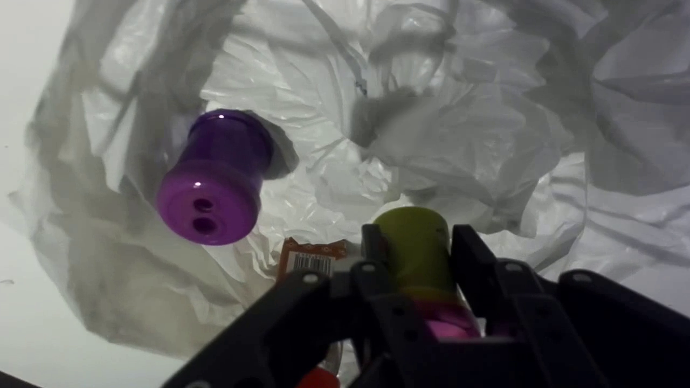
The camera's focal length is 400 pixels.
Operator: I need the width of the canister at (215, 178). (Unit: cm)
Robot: 3.8 centimeters
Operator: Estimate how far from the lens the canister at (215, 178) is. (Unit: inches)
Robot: 6.8 inches
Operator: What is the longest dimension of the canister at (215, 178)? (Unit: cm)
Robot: 6.8 centimeters
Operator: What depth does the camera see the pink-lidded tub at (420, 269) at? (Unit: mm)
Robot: 150 millimeters
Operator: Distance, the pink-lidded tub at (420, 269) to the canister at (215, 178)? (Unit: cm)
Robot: 9.5 centimeters
